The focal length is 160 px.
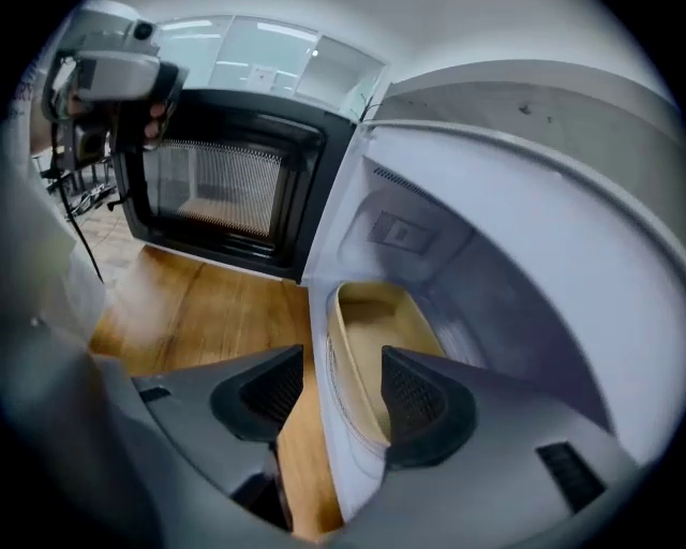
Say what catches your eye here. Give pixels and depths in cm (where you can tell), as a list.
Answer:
- shallow tan container (378, 341)
- open door (227, 183): 15.7 cm

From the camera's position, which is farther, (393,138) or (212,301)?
(212,301)

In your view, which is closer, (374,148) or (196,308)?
(374,148)

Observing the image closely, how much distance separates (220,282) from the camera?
21.1 centimetres

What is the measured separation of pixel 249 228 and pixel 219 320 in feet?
0.425

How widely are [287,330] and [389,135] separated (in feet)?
0.792

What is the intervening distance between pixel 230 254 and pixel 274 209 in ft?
0.337

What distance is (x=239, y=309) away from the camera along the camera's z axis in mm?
200

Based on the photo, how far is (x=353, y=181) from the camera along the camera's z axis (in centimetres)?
15.3

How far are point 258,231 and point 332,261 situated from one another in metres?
0.112

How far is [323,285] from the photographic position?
0.795 ft

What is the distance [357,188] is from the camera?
15.7cm

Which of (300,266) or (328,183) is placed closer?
(328,183)

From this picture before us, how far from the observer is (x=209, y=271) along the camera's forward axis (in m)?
0.212

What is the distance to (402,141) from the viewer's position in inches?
3.37

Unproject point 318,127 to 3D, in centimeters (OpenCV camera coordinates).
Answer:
(-2.3, -13.4, 12.1)

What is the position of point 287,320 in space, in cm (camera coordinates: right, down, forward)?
(-8.0, 7.1, 21.9)

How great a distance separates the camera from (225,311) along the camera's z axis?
18.9cm
